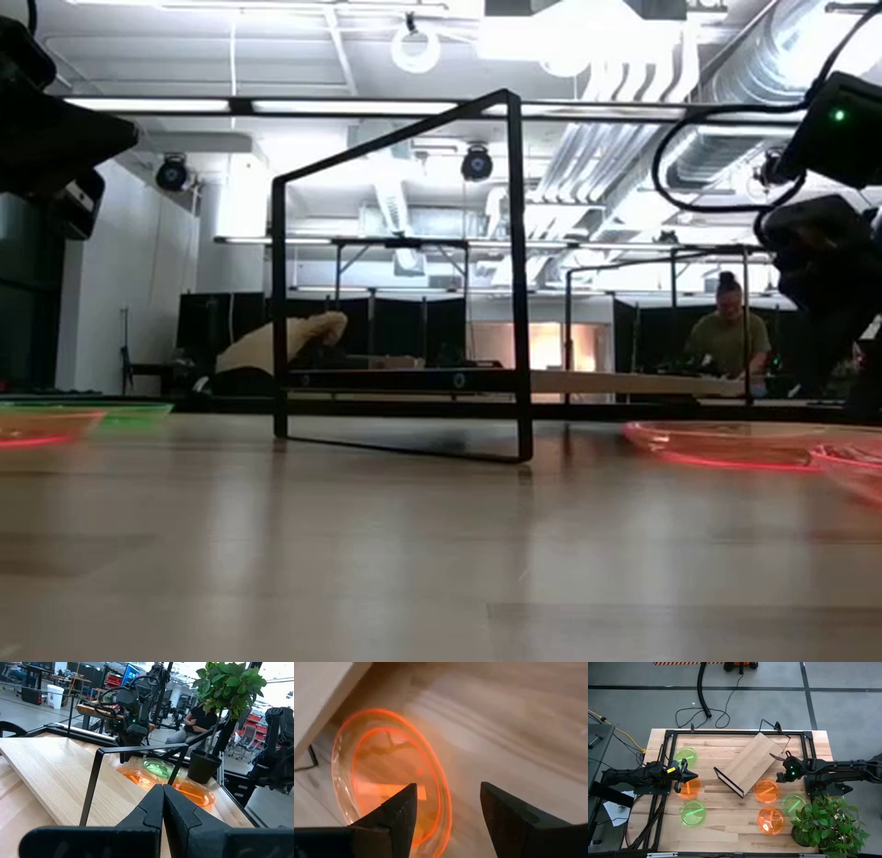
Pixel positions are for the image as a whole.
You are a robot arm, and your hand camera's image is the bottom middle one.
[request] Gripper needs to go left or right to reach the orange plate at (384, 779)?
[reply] left
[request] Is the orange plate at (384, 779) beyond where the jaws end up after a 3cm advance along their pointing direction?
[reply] yes
